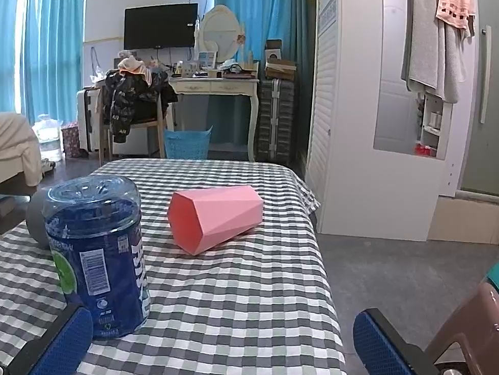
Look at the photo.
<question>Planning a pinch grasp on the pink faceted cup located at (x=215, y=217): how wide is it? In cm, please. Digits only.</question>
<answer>6.1</answer>
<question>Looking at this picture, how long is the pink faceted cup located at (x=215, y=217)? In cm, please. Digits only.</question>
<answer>10.7</answer>
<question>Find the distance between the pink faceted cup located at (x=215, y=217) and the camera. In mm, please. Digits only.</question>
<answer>318</answer>
